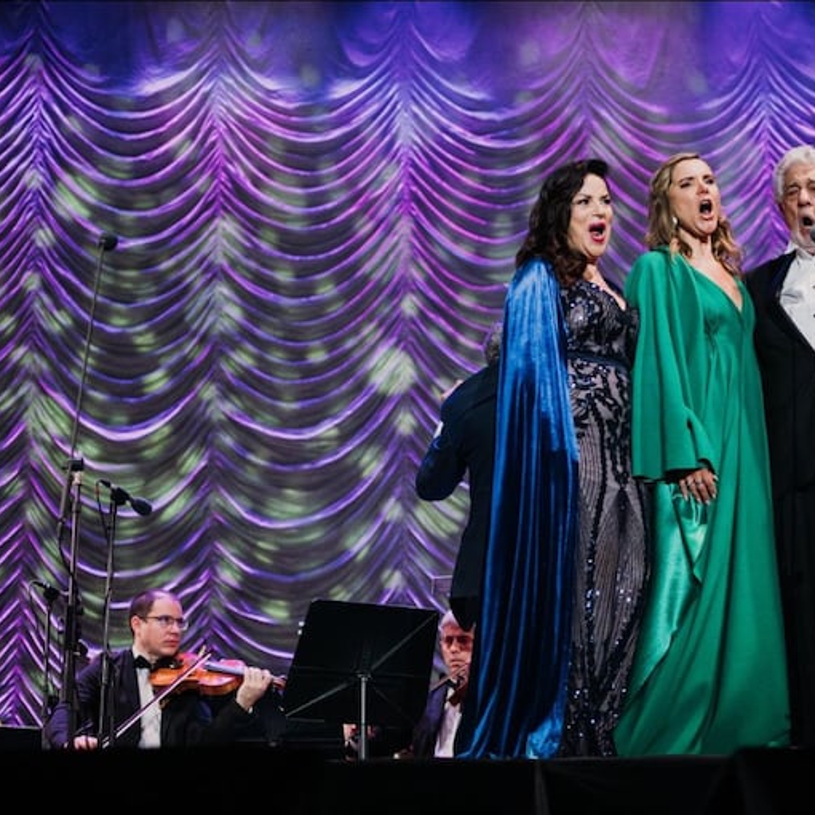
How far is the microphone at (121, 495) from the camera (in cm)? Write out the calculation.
Edges: (97, 482), (153, 510)
Actual size parallel to the image plane ≈ 29.1 cm
Size in the image = √((153 - 97)² + (510 - 482)²) = 63 px
Focal length ≈ 1420 px
Depth = focal length × actual size / size in the image = 1420 × 29.1 / 63 = 655.9 cm
